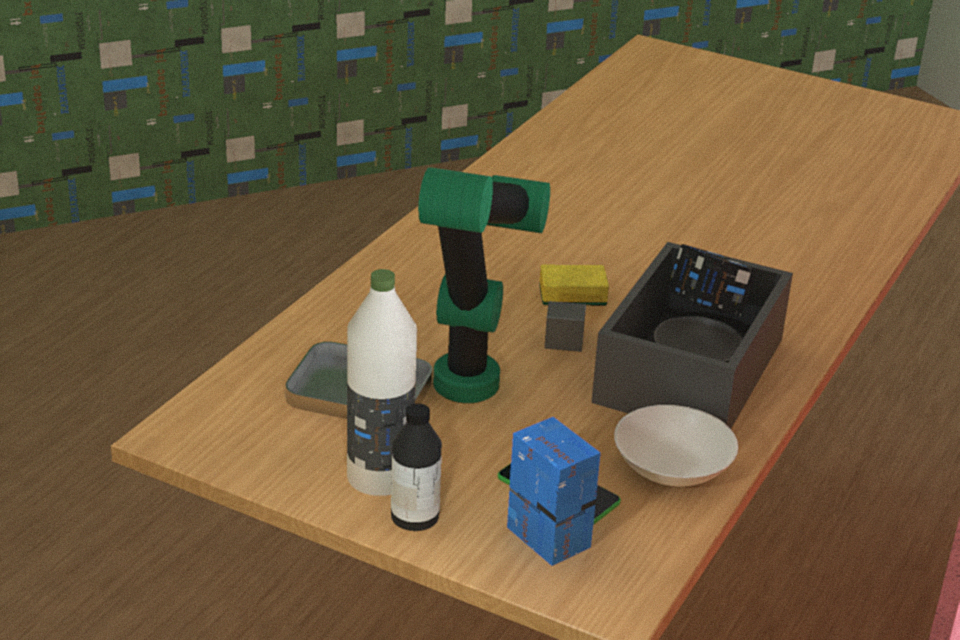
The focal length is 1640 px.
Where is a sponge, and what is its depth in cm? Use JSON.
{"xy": [574, 284], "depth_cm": 256.9}
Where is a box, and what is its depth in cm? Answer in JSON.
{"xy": [711, 280], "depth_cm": 236.9}
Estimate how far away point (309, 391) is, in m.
2.347
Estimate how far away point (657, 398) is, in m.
2.306
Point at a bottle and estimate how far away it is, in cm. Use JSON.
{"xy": [378, 383], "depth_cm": 206.0}
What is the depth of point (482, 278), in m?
2.223
